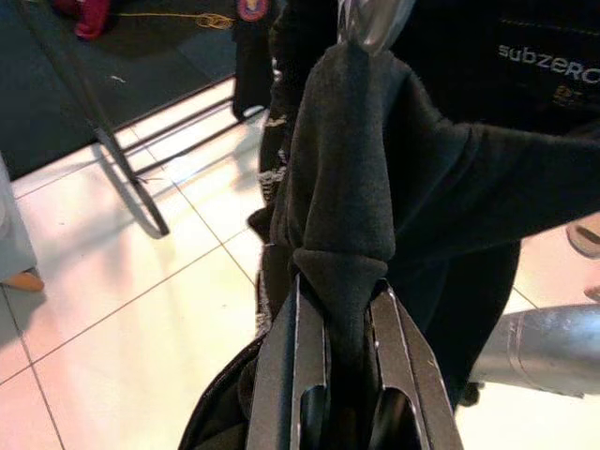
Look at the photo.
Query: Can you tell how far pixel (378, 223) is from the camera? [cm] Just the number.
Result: 7.9
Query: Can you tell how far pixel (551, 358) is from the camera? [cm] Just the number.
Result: 39.6
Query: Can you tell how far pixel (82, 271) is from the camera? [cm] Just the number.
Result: 94.8
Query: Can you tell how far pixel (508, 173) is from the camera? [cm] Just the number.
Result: 10.1
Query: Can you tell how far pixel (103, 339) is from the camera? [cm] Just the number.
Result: 86.4
